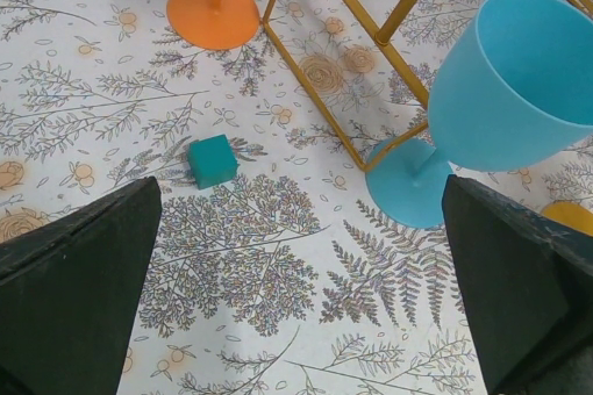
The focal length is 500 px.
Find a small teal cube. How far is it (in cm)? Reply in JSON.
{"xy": [213, 160], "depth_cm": 32.5}
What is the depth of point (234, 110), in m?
0.374
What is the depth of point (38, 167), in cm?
31.8
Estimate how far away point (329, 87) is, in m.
0.406
